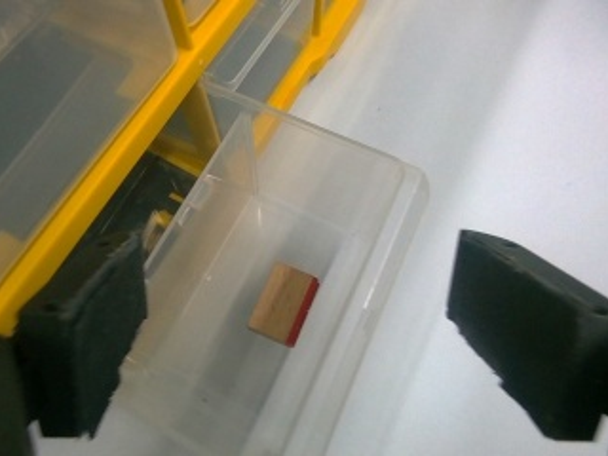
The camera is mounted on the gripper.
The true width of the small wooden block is 24 millimeters.
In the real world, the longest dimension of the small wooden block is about 35 millimeters.
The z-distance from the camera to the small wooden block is 203 millimeters.
